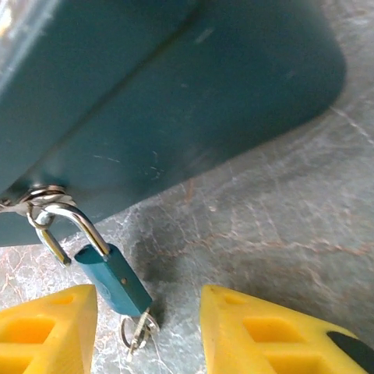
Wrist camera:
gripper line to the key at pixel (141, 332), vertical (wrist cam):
0.031 metres down
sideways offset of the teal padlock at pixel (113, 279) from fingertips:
0.012 metres to the left
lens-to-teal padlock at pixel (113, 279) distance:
0.101 metres
